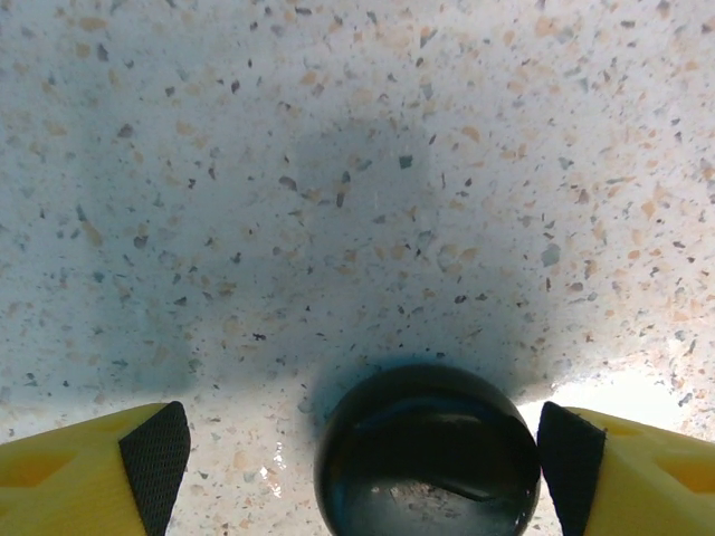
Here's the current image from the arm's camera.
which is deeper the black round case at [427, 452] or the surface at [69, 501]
the black round case at [427, 452]
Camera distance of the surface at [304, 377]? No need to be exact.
0.10 m
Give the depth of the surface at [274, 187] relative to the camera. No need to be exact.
0.09 m
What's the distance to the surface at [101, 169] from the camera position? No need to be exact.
0.09 m
